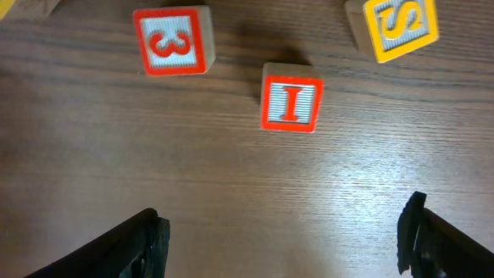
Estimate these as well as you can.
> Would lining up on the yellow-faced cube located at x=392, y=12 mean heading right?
yes
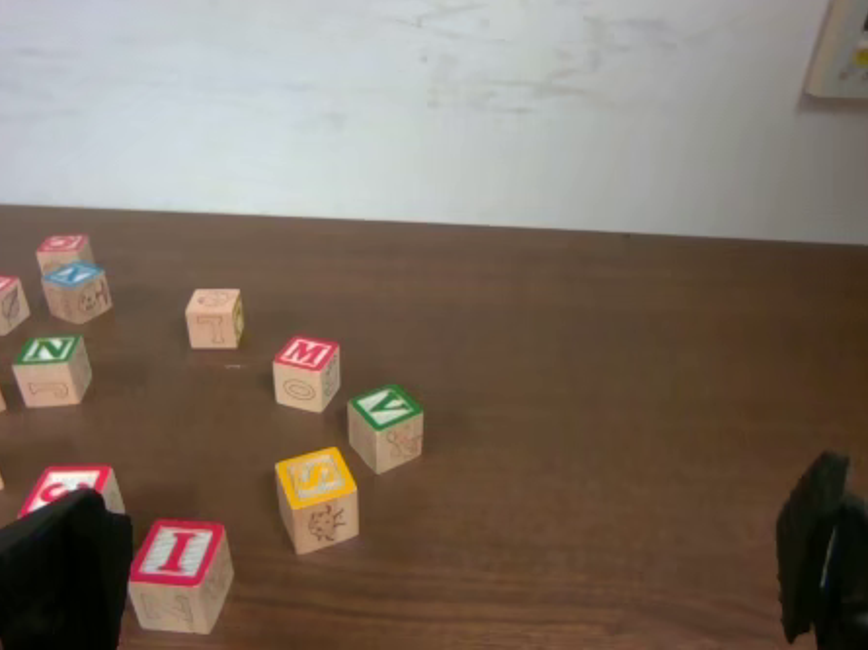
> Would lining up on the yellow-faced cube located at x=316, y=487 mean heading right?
no
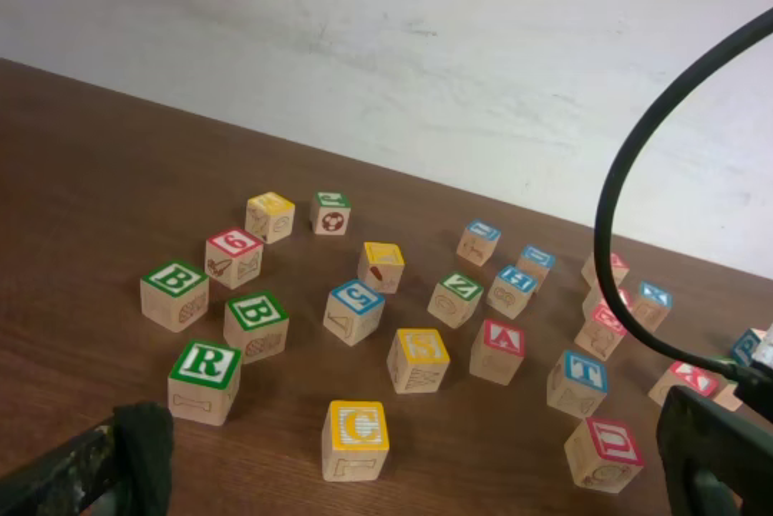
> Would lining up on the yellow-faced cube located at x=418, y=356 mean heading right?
yes
